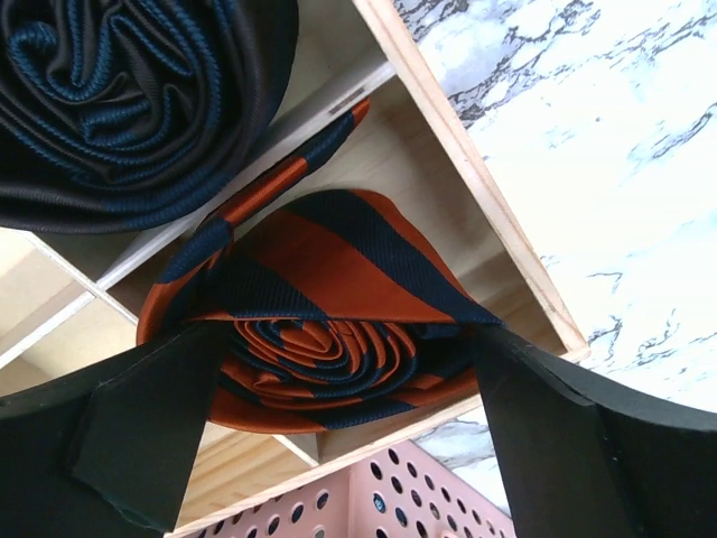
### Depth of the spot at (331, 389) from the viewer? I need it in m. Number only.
0.153

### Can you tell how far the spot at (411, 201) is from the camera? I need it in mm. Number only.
167

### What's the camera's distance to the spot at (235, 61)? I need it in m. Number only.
0.094

